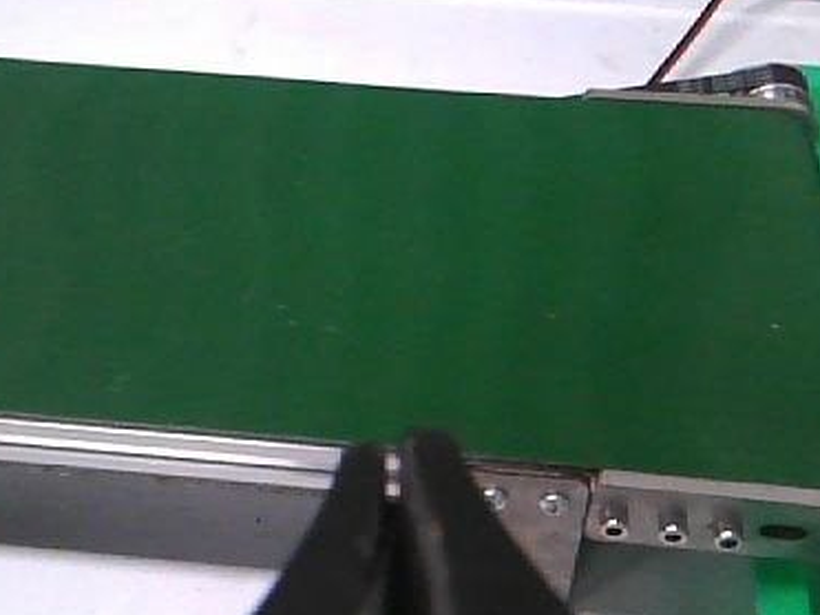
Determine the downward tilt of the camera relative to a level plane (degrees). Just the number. 51
